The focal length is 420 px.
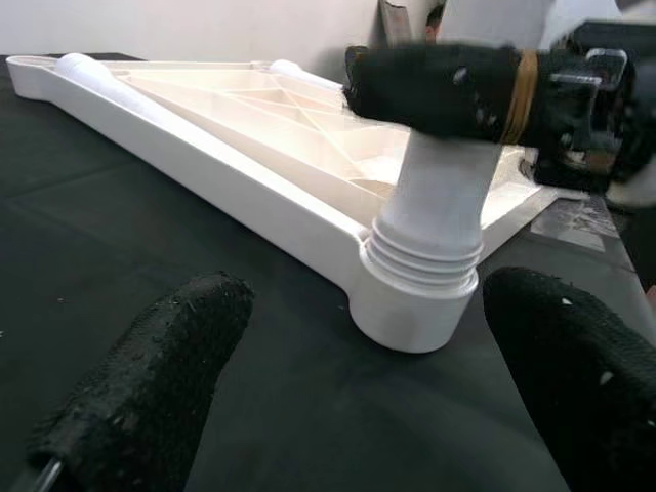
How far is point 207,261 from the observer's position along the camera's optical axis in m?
0.256

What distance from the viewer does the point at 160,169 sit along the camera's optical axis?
1.087 feet

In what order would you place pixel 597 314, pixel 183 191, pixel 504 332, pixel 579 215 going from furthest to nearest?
pixel 579 215 > pixel 183 191 > pixel 504 332 > pixel 597 314

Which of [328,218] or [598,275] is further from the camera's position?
[598,275]

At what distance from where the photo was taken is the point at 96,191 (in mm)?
303

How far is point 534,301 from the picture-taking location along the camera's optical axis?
0.263 feet

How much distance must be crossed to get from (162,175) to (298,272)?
15.2 cm

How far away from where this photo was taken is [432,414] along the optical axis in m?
0.200

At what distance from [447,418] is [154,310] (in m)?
0.166

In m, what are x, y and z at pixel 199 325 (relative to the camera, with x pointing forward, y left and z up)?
(0.078, 0.024, -0.015)

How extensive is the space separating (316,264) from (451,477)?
5.18 inches

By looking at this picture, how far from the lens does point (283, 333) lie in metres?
0.223

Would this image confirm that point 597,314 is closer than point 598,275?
Yes

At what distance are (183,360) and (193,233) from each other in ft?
0.721

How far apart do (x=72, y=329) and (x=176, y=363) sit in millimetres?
163

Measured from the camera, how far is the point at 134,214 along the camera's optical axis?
287 millimetres

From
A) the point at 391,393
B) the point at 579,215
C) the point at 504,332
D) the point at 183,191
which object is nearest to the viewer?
the point at 504,332

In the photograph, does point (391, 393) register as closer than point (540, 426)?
No

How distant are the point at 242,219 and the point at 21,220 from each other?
0.135 m

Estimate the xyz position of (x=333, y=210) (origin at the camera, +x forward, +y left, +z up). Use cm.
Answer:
(24.6, -0.2, 2.1)

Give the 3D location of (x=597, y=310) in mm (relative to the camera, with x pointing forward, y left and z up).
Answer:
(73, -47, -11)

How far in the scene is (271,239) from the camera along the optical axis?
273 mm

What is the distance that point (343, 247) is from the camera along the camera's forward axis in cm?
23.5
